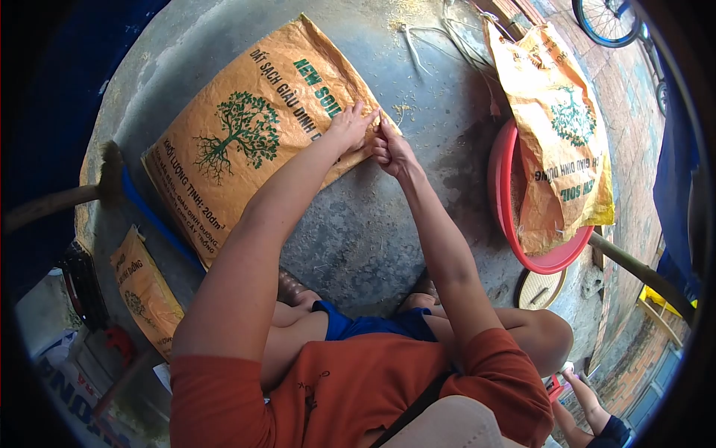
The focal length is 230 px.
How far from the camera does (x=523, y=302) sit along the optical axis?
0.611 m

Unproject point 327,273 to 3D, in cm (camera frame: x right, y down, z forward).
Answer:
(-7.0, 12.5, 55.3)

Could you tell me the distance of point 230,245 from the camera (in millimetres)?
180

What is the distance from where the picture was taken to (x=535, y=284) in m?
0.594

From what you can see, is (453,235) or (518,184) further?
(518,184)

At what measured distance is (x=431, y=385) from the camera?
21.4 centimetres

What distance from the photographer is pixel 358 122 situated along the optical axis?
410 mm

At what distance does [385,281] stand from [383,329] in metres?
0.209

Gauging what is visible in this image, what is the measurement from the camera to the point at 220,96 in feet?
1.264

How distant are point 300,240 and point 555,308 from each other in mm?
1053

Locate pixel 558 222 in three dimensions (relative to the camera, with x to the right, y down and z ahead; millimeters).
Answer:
(492, 0, 393)

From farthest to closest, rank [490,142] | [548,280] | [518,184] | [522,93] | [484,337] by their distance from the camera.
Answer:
[548,280] → [490,142] → [518,184] → [522,93] → [484,337]

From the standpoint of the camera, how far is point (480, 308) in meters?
0.249

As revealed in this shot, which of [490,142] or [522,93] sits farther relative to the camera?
[490,142]

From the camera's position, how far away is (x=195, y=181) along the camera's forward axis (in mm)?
407

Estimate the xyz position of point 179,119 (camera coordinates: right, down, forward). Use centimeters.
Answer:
(-41.6, -24.3, 37.9)

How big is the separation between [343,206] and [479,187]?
1.134 feet

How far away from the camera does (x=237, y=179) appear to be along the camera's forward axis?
1.407 ft

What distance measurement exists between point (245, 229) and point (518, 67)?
0.588m

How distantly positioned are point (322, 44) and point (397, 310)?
0.691 metres

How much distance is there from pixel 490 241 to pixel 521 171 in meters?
0.214

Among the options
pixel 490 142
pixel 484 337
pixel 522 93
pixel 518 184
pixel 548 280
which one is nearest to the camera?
pixel 484 337

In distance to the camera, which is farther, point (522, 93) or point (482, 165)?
point (482, 165)
